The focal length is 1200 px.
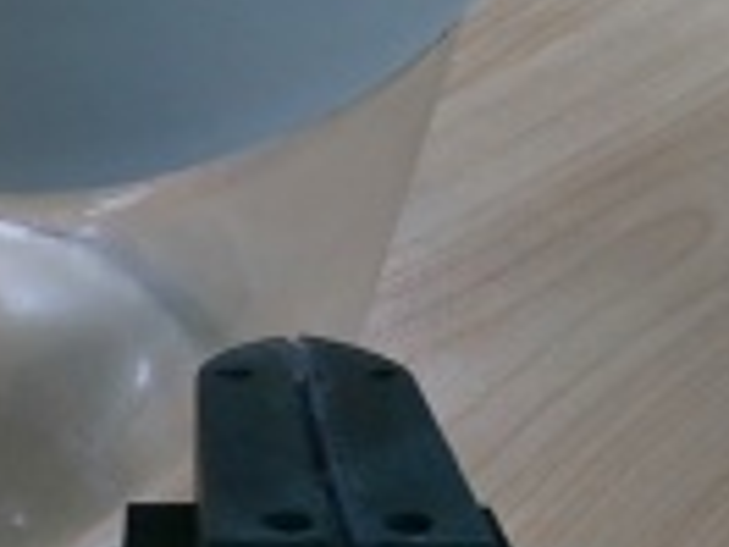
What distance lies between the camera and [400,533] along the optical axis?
0.081m

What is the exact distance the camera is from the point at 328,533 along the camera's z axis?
0.082 m

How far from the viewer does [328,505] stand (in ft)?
0.282

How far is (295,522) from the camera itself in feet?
0.275

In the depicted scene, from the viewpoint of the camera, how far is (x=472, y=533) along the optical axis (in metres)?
0.081

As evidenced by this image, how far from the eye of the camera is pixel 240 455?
9.2 cm

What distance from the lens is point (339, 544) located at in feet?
0.267
